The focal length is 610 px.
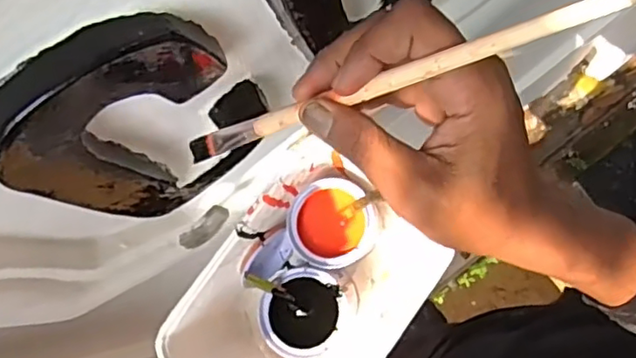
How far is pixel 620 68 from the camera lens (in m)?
1.303

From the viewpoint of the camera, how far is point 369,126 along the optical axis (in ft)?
0.888

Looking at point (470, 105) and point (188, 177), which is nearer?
point (470, 105)

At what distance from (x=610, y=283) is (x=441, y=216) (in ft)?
0.328

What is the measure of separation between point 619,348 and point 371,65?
0.209 metres

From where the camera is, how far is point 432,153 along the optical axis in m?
0.268

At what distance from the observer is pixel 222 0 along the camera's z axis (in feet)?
0.997

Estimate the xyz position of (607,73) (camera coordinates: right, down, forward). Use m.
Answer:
(0.667, -0.241, 1.304)

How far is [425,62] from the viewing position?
9.56 inches

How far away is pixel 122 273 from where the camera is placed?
468mm

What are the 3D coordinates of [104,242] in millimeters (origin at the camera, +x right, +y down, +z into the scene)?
(-144, 43, 453)

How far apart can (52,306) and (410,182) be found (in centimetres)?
27.9

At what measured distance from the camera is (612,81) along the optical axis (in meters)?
1.312

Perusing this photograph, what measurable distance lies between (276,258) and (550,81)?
103.4 centimetres

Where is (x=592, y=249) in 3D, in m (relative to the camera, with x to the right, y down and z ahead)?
(0.135, 0.034, 0.282)

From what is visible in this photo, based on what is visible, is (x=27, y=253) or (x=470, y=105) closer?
(x=470, y=105)

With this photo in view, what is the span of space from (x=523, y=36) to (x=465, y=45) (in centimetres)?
2.5

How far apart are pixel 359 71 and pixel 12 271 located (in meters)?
0.255

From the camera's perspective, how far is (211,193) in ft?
1.622

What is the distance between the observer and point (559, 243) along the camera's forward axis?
0.916ft
